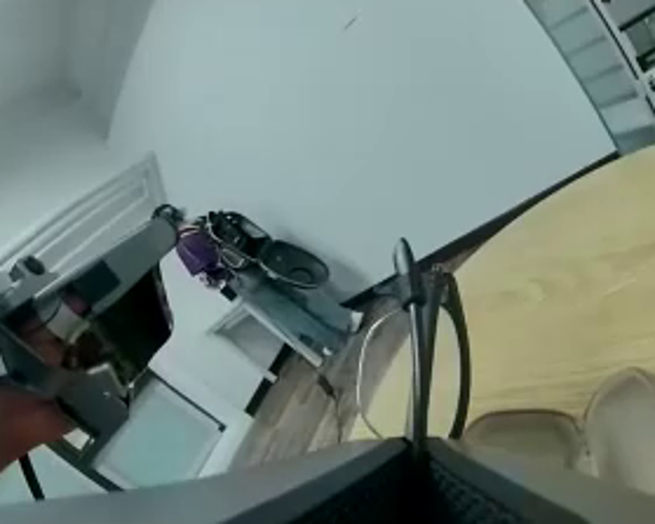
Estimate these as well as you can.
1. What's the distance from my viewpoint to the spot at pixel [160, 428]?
275.5 cm
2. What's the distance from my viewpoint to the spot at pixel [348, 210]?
234.6 cm
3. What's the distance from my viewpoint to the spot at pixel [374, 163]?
205.0 cm
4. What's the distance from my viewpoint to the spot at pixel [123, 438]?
256.8 cm
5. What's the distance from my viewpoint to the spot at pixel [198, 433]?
288.5 cm
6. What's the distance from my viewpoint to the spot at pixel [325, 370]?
252.3 cm
